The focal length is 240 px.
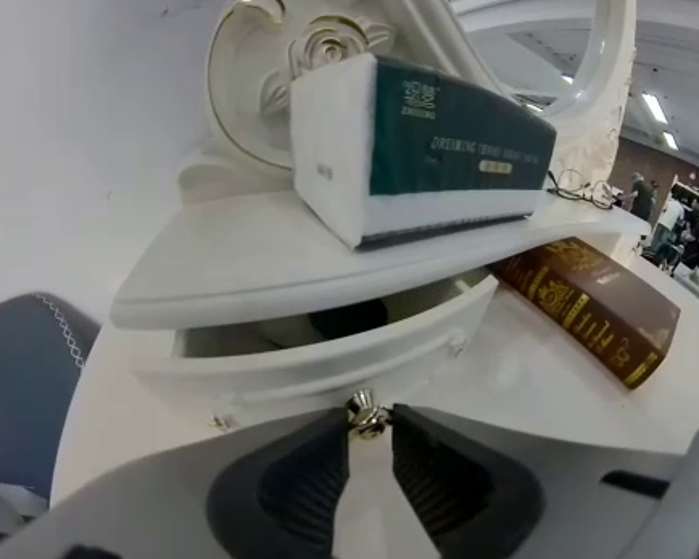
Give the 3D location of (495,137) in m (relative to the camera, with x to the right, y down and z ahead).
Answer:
(0.073, -0.074, 0.103)

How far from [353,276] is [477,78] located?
23.2cm

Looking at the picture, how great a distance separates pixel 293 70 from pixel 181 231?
0.135 meters

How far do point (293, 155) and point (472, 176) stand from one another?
0.368ft

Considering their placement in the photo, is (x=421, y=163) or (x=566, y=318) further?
(x=566, y=318)

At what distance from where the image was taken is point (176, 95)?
0.489 feet

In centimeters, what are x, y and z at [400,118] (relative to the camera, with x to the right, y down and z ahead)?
(1.8, -5.9, 7.9)

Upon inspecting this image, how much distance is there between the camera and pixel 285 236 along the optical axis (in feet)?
0.405

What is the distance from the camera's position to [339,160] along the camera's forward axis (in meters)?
0.097

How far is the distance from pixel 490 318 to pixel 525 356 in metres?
0.051

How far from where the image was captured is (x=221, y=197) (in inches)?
7.54

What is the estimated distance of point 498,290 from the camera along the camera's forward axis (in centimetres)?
24.2

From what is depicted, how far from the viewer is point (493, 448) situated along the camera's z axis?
54 millimetres

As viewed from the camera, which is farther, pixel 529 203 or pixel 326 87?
pixel 529 203

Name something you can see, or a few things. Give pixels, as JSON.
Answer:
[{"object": "shallow white drawer", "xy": [332, 350]}]

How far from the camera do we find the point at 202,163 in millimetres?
169

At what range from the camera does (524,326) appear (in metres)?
0.198
